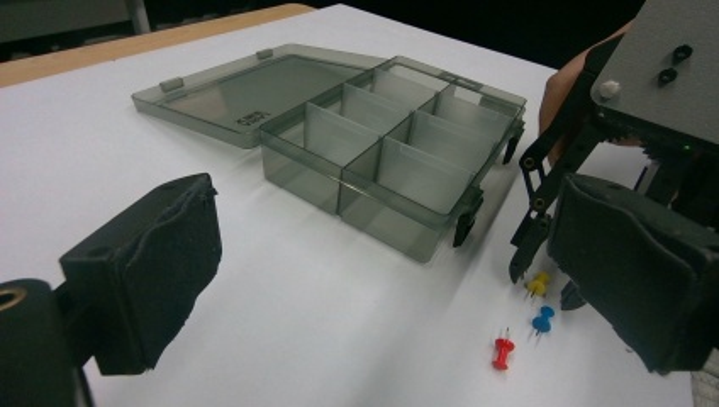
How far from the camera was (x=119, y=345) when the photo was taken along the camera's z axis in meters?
0.061

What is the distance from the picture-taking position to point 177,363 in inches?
6.17

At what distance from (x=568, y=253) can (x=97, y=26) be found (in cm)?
188.0

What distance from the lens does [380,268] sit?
0.212 m

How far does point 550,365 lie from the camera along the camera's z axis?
18.0 centimetres

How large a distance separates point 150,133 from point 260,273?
6.50 inches

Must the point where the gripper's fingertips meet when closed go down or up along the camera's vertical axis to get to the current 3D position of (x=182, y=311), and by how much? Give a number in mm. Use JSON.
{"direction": "down", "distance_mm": 20}

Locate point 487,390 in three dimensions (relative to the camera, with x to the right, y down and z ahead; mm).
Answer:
(58, 85, 166)

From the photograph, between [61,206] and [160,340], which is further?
[61,206]

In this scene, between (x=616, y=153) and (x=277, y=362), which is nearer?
(x=277, y=362)

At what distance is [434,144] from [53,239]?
245 mm

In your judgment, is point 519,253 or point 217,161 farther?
point 217,161

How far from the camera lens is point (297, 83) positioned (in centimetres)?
38.1

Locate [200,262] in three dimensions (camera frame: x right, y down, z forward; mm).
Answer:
(-35, 13, 82)

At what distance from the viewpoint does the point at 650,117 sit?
0.517ft

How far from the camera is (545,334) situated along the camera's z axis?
7.58 inches

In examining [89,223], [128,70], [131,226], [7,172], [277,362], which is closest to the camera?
[131,226]

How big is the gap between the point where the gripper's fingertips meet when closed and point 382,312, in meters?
0.095

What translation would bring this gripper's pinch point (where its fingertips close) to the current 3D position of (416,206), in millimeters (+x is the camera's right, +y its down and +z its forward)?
(20, -1, 82)

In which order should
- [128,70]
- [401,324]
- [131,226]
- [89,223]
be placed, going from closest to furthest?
[131,226], [401,324], [89,223], [128,70]

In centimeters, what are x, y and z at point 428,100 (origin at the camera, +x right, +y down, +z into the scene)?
(5.5, -8.2, 29.4)

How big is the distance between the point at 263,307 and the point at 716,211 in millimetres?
211

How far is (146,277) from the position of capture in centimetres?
6.4

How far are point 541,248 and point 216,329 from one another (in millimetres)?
202

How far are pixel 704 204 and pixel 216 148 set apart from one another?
29.1 cm

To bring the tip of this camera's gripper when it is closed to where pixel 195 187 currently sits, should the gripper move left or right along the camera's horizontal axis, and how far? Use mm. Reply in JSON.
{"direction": "left", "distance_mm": 47}

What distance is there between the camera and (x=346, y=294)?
0.195 meters
